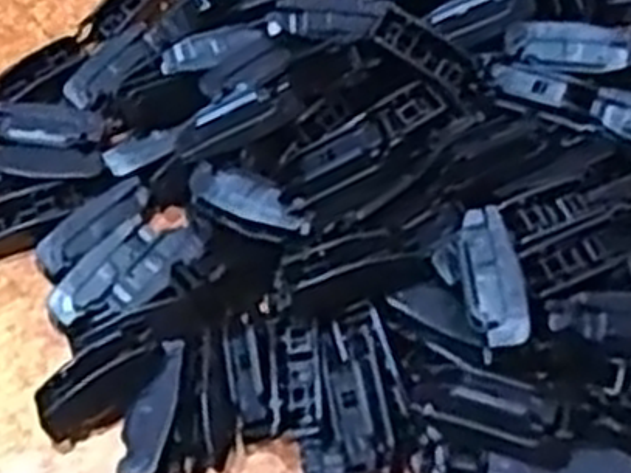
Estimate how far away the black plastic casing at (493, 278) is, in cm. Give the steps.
Edge pixels: (481, 208), (506, 348)
Physical size ≈ 4.7 cm
Apparent size = √((506 − 481)² + (348 − 208)²) = 142 px
Focal length ≈ 1090 px
Depth = focal length × physical size ÷ apparent size = 1090 × 4.7 ÷ 142 = 36.1 cm
